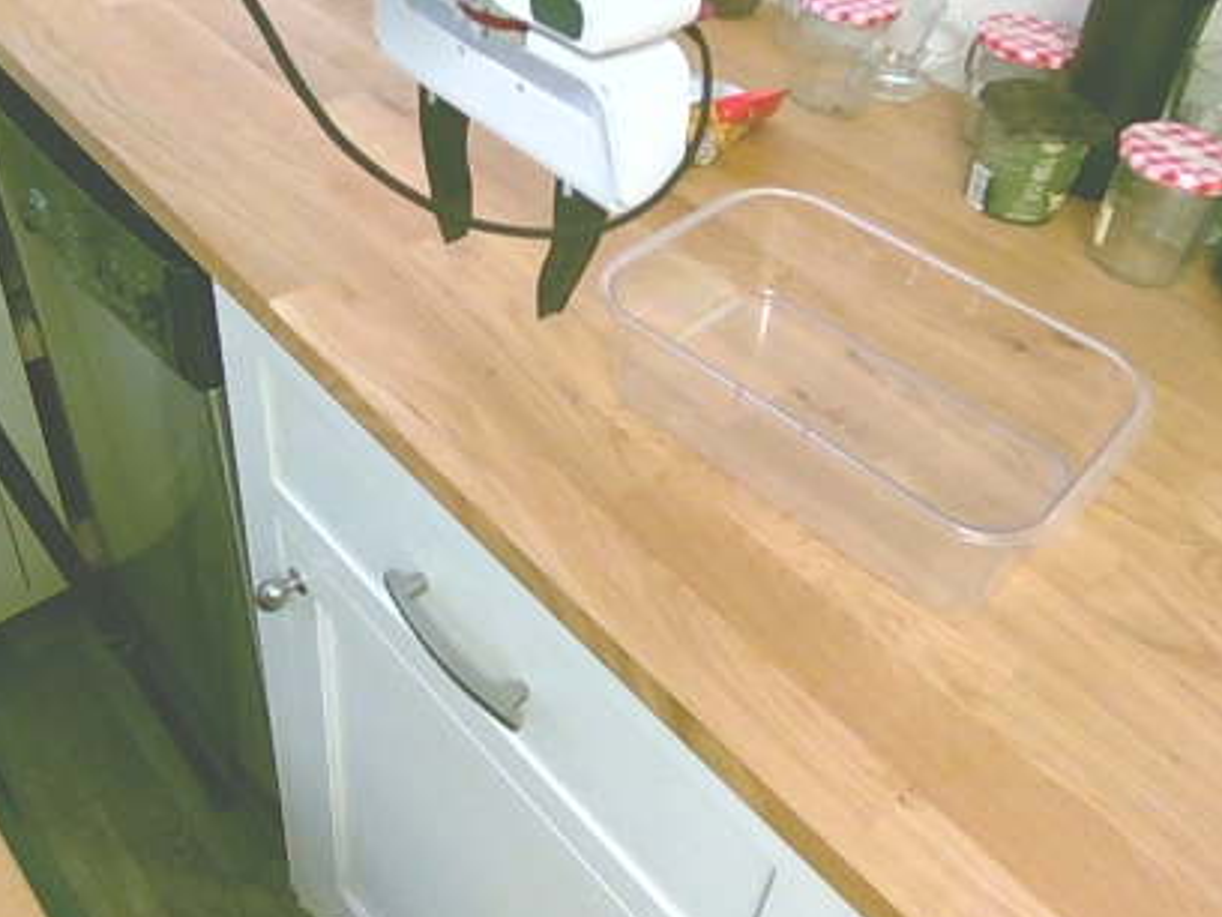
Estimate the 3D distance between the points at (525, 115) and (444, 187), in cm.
10.5
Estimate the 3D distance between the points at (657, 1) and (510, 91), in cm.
9.8
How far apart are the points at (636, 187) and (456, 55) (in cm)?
12.8
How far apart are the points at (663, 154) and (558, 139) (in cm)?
5.3
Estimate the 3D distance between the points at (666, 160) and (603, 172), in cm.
2.9
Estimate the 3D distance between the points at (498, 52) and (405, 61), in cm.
7.8
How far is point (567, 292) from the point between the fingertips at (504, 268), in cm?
5.0
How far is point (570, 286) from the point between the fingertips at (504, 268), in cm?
5.2
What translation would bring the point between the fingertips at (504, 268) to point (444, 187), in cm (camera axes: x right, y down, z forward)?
-3.3, -4.5, -0.5
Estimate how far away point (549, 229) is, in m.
0.596
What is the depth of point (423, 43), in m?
0.604
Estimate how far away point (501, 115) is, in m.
0.578
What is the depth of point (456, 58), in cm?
58.8
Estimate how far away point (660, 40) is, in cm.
52.0
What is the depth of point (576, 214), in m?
0.577
